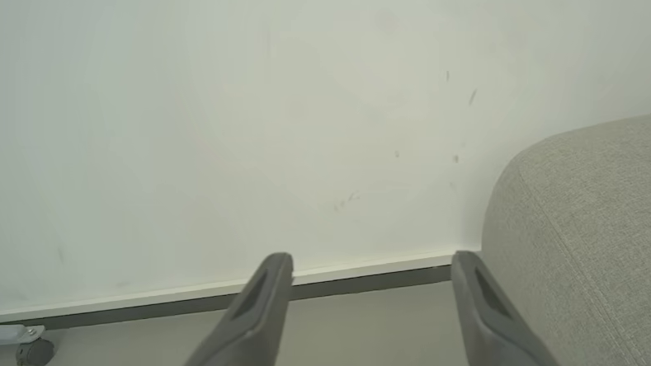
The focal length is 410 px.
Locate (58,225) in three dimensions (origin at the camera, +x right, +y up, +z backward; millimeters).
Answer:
(-486, -81, -795)

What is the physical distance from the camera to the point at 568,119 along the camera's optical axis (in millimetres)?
559

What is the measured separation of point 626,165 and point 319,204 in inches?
18.11

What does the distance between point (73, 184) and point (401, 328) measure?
0.62 m

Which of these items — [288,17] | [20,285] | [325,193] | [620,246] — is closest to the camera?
[620,246]

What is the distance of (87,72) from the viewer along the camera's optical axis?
0.65 meters

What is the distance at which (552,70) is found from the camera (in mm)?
537

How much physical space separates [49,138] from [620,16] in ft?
2.81

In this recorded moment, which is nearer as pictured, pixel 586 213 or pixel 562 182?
pixel 586 213

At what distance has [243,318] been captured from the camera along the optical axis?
8.7 centimetres

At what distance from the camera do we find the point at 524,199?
0.39m

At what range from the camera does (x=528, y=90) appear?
0.55 m

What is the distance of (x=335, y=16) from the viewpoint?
562 millimetres

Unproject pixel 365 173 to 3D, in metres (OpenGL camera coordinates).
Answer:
(0.067, 0.015, -0.651)

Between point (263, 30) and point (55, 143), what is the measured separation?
40.0 cm

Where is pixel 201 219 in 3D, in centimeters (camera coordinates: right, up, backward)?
(-21.5, -6.7, -74.2)

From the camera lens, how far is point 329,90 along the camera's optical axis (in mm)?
604

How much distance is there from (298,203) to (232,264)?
7.74 inches

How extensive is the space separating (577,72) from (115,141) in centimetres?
69.9

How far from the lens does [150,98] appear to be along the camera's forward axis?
0.66m

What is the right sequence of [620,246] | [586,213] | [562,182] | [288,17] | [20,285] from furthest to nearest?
[20,285]
[288,17]
[562,182]
[586,213]
[620,246]

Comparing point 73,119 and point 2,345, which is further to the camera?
point 2,345

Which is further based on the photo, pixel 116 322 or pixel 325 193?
pixel 116 322
